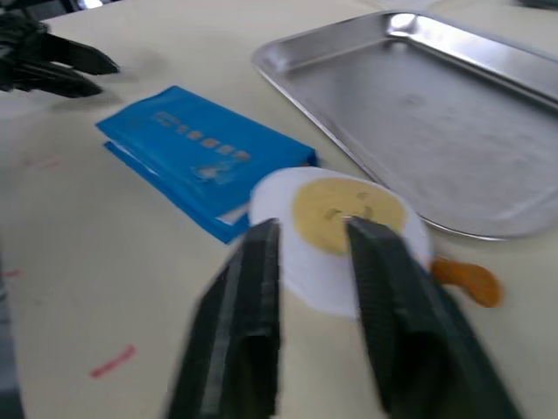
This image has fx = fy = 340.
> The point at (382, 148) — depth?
23.9 cm
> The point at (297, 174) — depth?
17.8 cm
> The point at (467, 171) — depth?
21.6 cm
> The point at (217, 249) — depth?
19.5 cm
